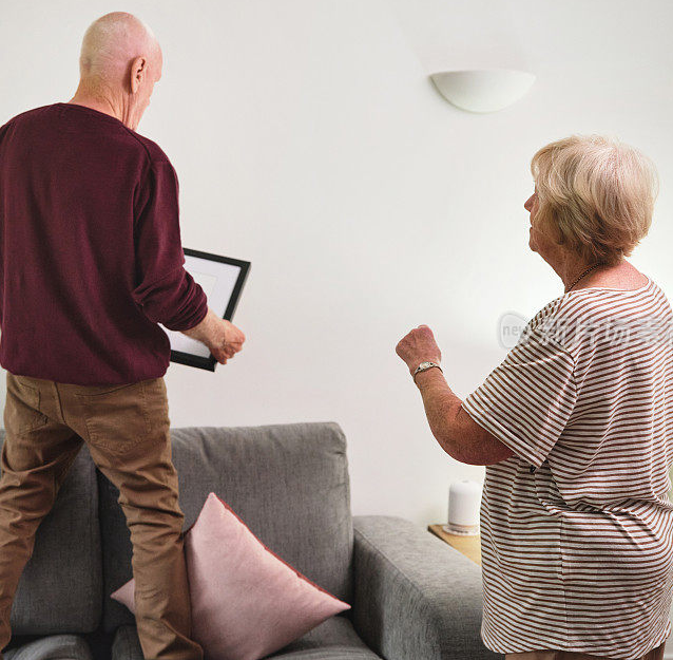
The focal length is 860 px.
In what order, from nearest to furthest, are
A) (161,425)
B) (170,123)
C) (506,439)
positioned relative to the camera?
(506,439), (161,425), (170,123)

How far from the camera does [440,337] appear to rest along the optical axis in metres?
2.64

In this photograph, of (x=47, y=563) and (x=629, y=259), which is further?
(x=629, y=259)

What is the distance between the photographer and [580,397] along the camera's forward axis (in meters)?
1.28

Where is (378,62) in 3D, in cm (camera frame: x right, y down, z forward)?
(12, -79, 253)

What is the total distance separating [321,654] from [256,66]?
5.20 ft

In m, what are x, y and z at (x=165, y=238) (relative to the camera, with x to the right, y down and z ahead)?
(-0.37, -0.20, 1.84)

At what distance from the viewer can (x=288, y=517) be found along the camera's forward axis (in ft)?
7.24

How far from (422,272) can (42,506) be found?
1.28 metres

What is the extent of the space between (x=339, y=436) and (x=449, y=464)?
49 cm

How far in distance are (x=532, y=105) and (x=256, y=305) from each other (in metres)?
1.04

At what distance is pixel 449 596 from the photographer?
73.5 inches

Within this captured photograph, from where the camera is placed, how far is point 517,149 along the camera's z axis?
2644 millimetres

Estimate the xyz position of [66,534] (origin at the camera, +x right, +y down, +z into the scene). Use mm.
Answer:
(-649, 493, 2048)

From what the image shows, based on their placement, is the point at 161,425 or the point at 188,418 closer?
the point at 161,425

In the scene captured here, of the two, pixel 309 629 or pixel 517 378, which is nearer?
pixel 517 378

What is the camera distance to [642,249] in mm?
2728

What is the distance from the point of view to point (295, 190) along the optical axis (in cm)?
251

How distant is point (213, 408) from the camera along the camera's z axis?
250 centimetres

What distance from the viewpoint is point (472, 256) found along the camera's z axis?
8.68 ft

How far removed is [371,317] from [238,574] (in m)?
0.93

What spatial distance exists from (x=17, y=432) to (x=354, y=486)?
1078 mm

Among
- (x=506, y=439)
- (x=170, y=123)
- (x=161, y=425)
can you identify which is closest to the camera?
(x=506, y=439)
